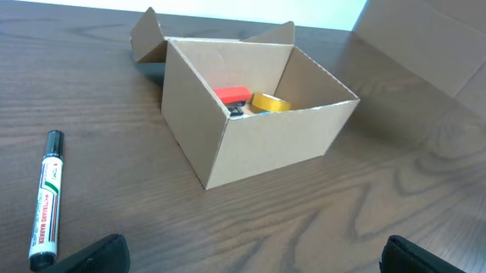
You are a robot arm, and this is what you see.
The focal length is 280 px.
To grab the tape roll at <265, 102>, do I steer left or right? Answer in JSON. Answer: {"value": "right"}
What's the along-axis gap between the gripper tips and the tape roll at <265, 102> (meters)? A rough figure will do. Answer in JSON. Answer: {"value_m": 0.32}
